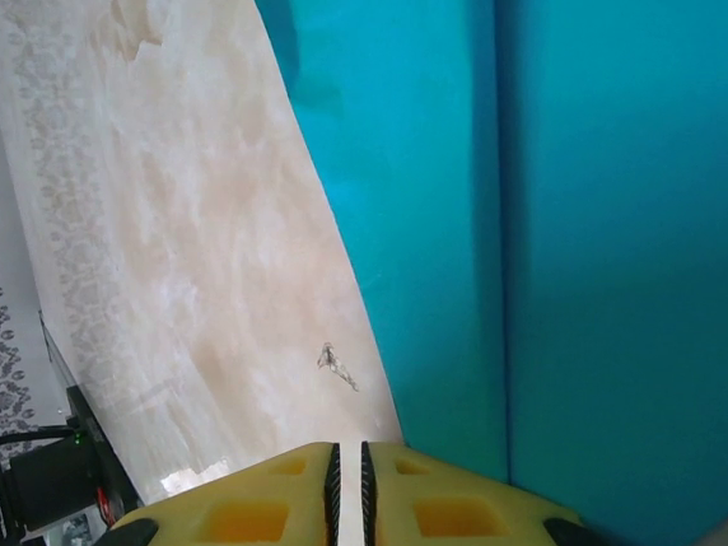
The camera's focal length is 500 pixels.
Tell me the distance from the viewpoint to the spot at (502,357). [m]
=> It's roughly 0.066 m from the lens.
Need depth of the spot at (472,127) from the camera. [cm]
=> Looks like 6.1 cm.
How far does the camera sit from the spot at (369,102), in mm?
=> The spot at (369,102) sits about 74 mm away.
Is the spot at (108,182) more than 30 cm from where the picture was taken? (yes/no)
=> No.
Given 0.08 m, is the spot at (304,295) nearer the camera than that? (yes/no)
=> No.
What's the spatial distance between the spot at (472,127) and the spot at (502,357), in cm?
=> About 3.0 cm.
